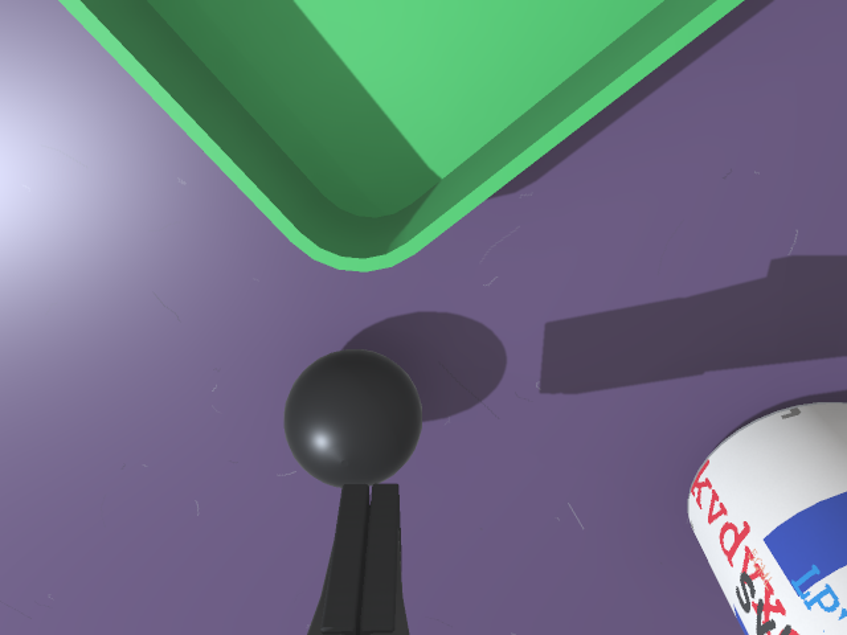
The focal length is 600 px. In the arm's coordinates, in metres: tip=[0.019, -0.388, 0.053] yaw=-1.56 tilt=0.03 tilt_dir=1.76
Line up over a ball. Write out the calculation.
Ball: at (352, 418)
Going straight down, the gripper lands at: (379, 467)
Gap right in the image ≈ -0.007 m
Gap up in the image ≈ 0.015 m
Image right, in the arm's axes = (cos(yaw), sin(yaw)) = (cos(-1.56), sin(-1.56)) = (0.011, -1.000)
Image up, in the arm's axes = (-sin(yaw), cos(yaw)) = (1.000, 0.011)
Move = gap right * image right + gap up * image up = -0.007 * (0.011, -1.000) + 0.015 * (1.000, 0.011) = (0.015, 0.007) m
New position = tip + move = (0.019, -0.388) + (0.015, 0.007) = (0.034, -0.381) m
Length of the move = sqrt(0.015^2 + 0.007^2) = 0.017 m
Already lined up (within 0.02 m)? 0.017 < 0.02, so yes
